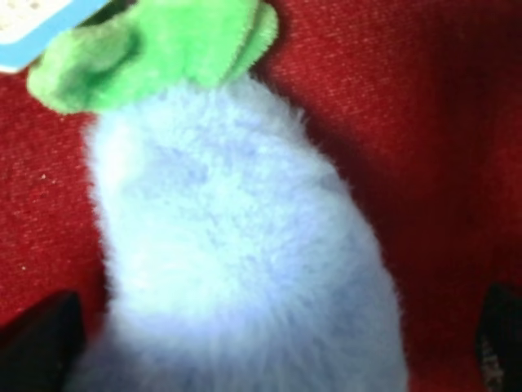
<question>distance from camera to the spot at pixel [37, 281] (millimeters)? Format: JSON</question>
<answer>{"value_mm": 138}</answer>
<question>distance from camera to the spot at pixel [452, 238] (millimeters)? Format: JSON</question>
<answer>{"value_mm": 148}</answer>
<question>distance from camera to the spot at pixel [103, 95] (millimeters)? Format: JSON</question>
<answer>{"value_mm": 105}</answer>
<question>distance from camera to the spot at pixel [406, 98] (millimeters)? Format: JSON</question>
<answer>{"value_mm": 133}</answer>
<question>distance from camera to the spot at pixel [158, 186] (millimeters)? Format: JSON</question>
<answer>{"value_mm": 99}</answer>
